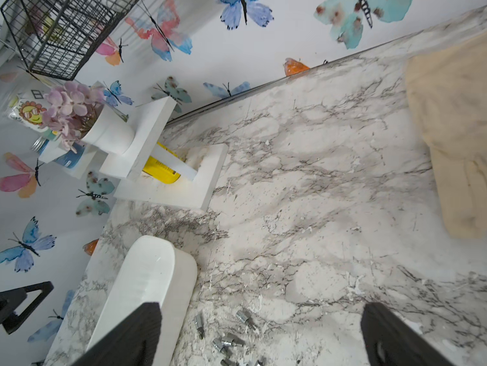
Relative to the gripper, where exactly is the glove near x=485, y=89: left/right, above/below, ahead/behind?
(1) left 0.259 m, up 0.075 m, forward 0.208 m
(2) left 0.259 m, down 0.075 m, forward 0.208 m
(3) right 0.259 m, up 0.075 m, forward 0.208 m
(4) right 0.259 m, down 0.075 m, forward 0.208 m
Answer: 3
